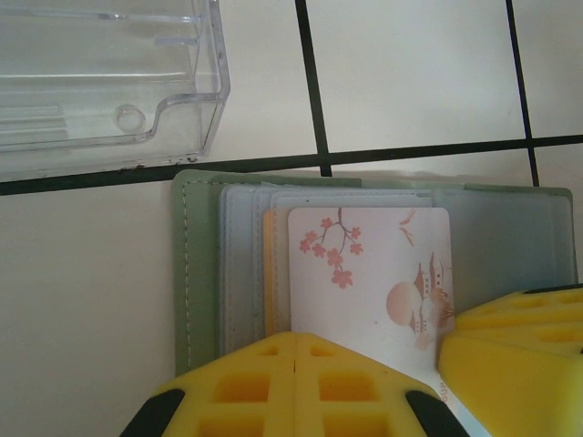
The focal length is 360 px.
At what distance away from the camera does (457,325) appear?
11.5 centimetres

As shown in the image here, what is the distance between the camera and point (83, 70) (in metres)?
0.09

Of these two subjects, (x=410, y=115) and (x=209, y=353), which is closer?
(x=209, y=353)

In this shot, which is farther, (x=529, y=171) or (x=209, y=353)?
(x=529, y=171)

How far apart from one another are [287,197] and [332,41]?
0.06 metres

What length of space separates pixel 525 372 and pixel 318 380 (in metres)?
0.05

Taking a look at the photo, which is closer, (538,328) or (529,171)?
(538,328)

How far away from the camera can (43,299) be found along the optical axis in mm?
84

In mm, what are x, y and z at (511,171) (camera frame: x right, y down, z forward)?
(91, -20, 146)

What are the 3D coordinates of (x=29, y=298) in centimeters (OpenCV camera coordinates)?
(-6.1, 1.8, 8.3)

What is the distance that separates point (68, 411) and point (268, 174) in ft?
0.26

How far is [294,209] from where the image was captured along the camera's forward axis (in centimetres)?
9.7

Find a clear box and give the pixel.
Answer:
(100,82)

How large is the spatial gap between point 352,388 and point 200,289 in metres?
0.05

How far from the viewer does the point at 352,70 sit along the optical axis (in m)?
0.12

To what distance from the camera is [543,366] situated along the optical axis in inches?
3.23

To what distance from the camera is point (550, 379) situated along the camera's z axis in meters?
0.08

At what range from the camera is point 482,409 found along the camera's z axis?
9.5 centimetres

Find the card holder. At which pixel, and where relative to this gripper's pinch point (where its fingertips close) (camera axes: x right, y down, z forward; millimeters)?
(196, 273), offset (-26, -20, 2)
